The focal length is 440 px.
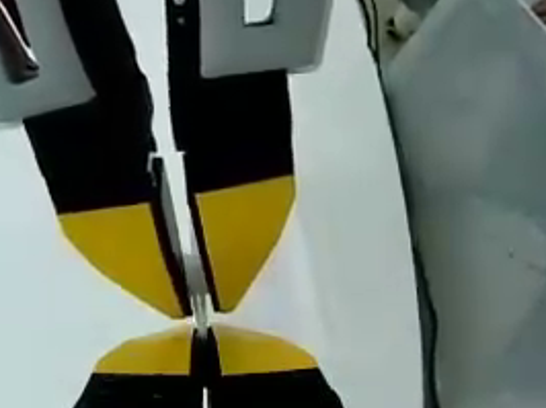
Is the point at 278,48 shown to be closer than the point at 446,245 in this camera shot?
Yes

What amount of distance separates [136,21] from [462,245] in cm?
45.5

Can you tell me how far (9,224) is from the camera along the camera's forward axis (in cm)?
43.7

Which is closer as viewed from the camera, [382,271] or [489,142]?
[489,142]

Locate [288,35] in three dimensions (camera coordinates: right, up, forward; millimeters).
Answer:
(3, 30, 75)

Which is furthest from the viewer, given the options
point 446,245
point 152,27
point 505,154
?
point 152,27

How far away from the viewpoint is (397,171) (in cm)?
39.7

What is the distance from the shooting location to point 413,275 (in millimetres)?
368

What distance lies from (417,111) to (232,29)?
0.351 meters

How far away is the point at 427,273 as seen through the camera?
386 mm

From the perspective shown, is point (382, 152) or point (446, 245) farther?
point (382, 152)

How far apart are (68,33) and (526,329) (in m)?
0.354

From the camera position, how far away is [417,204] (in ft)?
1.311

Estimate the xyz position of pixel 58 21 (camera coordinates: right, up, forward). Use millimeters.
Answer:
(-37, 32, 65)

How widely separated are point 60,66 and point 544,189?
12.64 inches

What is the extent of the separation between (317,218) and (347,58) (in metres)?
0.175

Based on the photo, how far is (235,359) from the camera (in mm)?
90

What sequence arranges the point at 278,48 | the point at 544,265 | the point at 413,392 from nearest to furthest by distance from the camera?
the point at 278,48 → the point at 544,265 → the point at 413,392

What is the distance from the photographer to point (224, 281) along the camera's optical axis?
10.9 cm

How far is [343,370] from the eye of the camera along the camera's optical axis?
1.160 ft

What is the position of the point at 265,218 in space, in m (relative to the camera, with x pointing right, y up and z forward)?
(-0.002, -0.003, 0.100)

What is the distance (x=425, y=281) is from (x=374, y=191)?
0.323 feet

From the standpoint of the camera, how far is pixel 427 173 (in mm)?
386
